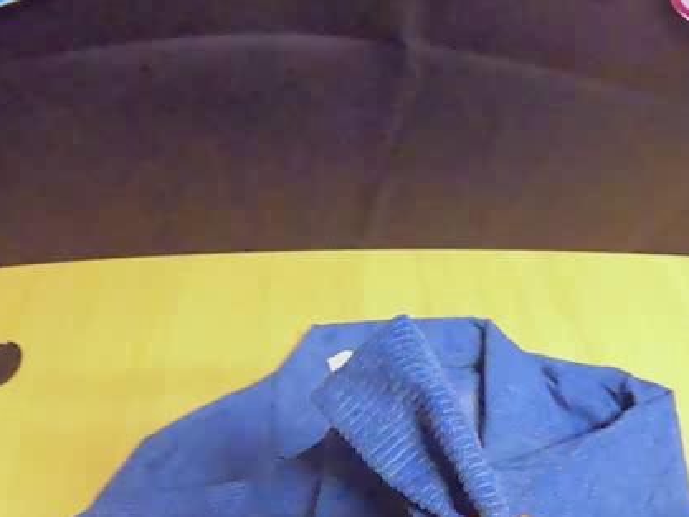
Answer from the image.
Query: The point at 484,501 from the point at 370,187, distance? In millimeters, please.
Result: 337 mm.
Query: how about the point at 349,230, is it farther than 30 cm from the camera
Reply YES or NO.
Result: YES.
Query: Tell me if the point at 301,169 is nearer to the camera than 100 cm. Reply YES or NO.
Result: YES.
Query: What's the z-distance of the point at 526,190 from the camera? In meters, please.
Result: 0.421 m.
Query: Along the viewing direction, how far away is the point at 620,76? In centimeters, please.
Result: 31.8 cm.
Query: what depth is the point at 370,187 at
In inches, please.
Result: 17.0 in.
